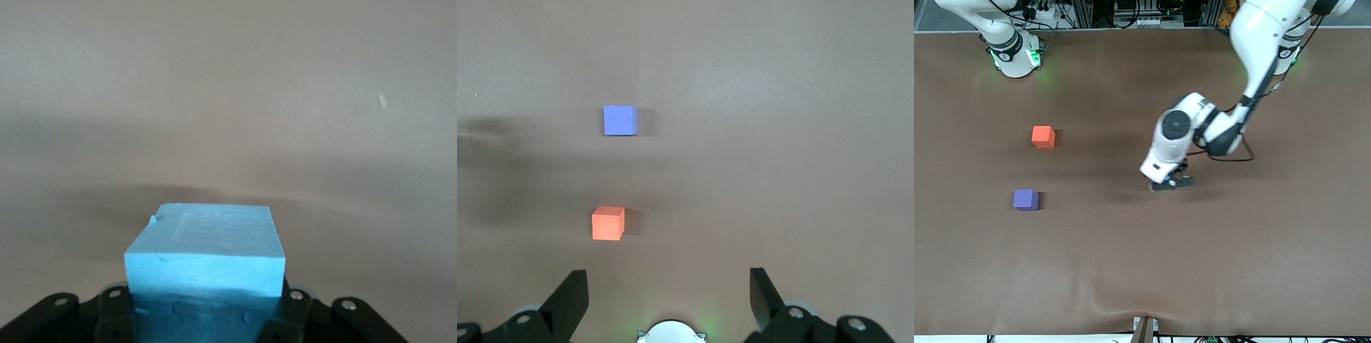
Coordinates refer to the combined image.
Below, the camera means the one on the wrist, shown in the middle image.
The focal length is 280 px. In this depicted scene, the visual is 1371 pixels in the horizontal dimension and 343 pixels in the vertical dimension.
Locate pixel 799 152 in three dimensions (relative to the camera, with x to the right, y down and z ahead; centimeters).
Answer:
(26.4, -4.7, 64.4)

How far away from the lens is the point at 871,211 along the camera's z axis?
0.68 m

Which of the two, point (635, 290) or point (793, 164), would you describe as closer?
point (793, 164)

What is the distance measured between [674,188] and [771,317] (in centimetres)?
55.6

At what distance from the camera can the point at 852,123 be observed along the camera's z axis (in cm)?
62.9

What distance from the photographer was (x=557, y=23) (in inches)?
23.08

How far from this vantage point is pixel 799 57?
1.966ft

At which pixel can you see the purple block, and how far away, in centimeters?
[620, 120], 57.0 centimeters

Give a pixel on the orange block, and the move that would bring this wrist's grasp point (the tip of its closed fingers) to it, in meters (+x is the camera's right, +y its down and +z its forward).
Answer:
(608, 223), offset (-0.168, 0.056, 0.460)

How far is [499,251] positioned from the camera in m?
0.70

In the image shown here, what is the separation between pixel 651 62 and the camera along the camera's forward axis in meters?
0.60

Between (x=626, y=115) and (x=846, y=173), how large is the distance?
1.732 feet

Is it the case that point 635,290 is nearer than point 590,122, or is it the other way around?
point 590,122

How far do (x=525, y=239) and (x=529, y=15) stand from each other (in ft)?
1.70

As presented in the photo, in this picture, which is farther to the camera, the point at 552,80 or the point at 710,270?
the point at 710,270

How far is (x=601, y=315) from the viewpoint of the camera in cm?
74.2

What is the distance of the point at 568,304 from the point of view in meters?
0.12

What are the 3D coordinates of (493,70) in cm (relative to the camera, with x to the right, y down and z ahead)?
(-43.1, -22.7, 60.7)

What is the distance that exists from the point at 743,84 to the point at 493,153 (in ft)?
1.98
